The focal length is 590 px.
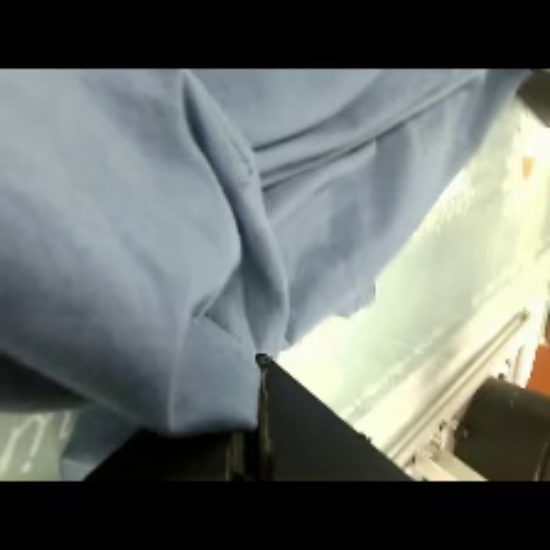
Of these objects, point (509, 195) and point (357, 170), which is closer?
point (357, 170)

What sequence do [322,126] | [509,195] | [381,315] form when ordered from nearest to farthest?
1. [322,126]
2. [381,315]
3. [509,195]

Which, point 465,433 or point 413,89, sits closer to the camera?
point 413,89

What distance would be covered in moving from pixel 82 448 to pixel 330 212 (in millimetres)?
156

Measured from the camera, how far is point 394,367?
1.389 ft

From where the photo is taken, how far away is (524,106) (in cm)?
48.9

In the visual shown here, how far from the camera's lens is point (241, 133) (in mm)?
228

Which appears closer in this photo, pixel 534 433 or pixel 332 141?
pixel 332 141

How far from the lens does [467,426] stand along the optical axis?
1.728ft

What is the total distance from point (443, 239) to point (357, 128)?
0.17 metres

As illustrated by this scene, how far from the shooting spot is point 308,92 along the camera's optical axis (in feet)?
0.83

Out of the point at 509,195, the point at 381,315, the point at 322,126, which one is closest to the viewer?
the point at 322,126

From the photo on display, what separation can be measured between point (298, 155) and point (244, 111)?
0.123 feet

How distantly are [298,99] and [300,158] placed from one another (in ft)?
0.08

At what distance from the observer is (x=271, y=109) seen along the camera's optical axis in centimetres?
24.0

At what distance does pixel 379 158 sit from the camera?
1.023 feet

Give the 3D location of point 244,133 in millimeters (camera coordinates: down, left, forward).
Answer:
(-59, 5, 229)

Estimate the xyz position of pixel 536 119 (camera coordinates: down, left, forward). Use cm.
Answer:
(-14.6, -24.7, 52.0)

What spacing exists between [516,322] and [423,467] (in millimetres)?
257

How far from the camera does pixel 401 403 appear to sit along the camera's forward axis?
1.478 ft

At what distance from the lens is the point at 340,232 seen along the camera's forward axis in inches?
11.59

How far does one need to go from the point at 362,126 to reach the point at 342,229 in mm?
51

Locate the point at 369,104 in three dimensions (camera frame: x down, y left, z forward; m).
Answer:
(-0.090, -0.056, 0.293)
